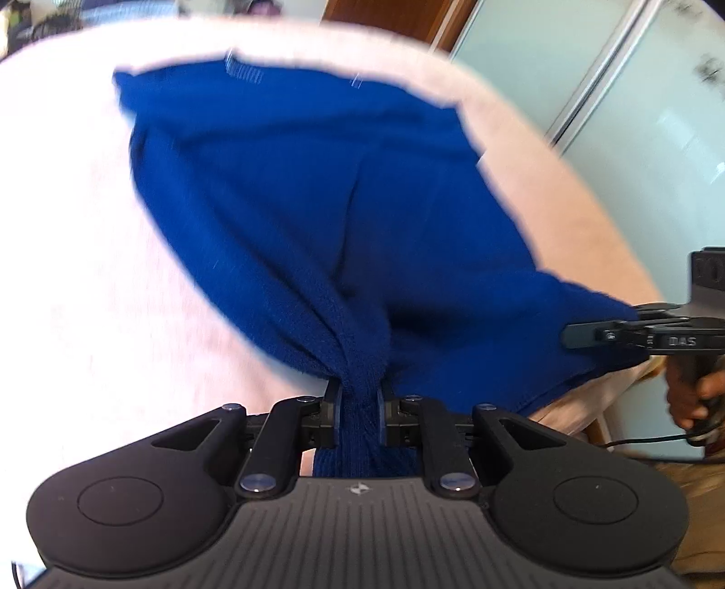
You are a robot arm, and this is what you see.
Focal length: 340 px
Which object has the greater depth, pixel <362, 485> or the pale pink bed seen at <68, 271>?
The pale pink bed seen at <68, 271>
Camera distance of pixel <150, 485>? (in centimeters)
5.2 cm
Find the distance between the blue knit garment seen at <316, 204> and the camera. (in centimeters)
24.4 cm
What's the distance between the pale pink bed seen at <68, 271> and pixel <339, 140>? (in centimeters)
25.8 cm
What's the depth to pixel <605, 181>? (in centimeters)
76.5 cm
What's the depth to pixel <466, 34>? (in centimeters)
114.2 cm
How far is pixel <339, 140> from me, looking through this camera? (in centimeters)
30.1 cm
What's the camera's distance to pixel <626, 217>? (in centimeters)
72.5 cm
